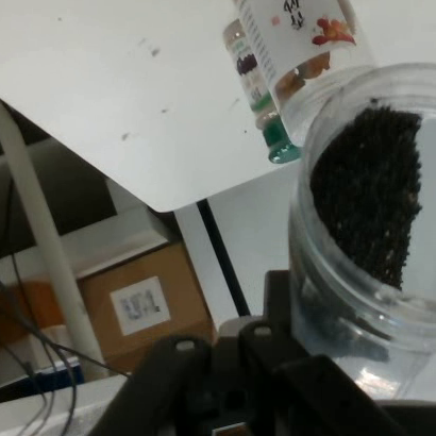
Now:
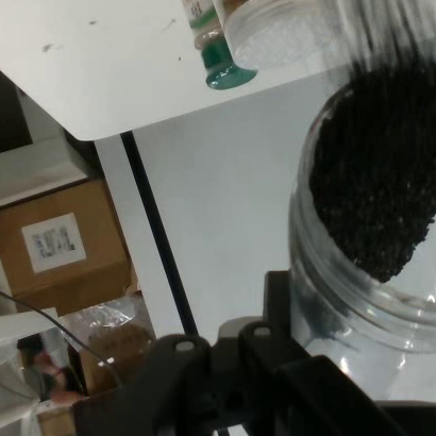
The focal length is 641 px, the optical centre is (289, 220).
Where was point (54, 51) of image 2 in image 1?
[131, 139]
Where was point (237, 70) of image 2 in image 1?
[295, 147]
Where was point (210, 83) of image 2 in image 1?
[272, 159]
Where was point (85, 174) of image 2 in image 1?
[166, 239]
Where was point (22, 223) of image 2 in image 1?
[111, 289]
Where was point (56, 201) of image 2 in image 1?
[141, 266]
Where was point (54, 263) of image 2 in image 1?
[141, 325]
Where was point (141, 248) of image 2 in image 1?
[221, 307]
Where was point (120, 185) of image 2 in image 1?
[198, 248]
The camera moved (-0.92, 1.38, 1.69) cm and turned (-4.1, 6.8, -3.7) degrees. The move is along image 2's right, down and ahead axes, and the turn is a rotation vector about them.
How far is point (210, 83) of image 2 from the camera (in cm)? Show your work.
Same point in image 1: (272, 159)
Lens distortion: small
Without the rotation = (272, 159) rotated by (4.1, -6.8, 3.7) degrees = (200, 108)
Parallax in y = 108 − 83 = 25 px
Pixels from centre = 108 − 220 = -112 px
Depth = (focal length × move down − pixels from centre × move ahead) / parallax = (641 × 1.38 − (-112) × 1.69) / 25 = (884.58 − (-189.28)) / 25 = 1073.86 / 25 = 43.0 cm
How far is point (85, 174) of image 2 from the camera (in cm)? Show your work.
Same point in image 1: (166, 239)
Lens distortion: small
Without the rotation = (166, 239) rotated by (4.1, -6.8, 3.7) degrees = (85, 182)
Parallax in y = 182 − 174 = 8 px, too small to triangulate
Depth ≈ 125.1 cm
